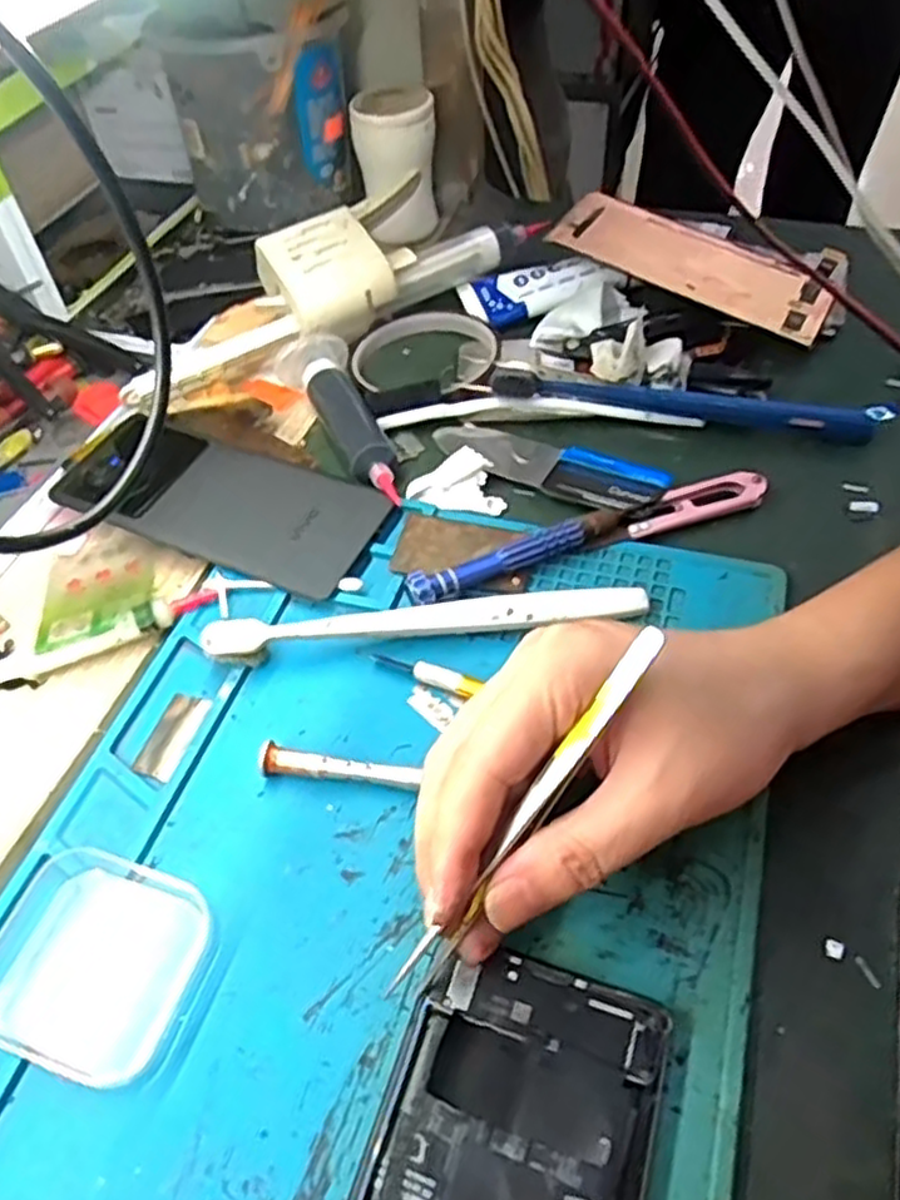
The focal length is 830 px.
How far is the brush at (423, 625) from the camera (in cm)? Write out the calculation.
Opposite edges: (198, 645), (649, 602)
Real span across the view ≈ 19.0 cm
Span in the image = √((649 − 198)² + (645 − 602)²) = 453 px
Distance = focal length × real span ÷ span in the image = 830 × 19.0 ÷ 453 = 34.8 cm
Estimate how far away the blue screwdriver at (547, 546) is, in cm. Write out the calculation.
Opposite edges: (407, 592), (658, 503)
Real span across the view ≈ 11.8 cm
Span in the image = √((658 − 407)² + (592 − 503)²) = 266 px
Distance = focal length × real span ÷ span in the image = 830 × 11.8 ÷ 266 = 36.8 cm
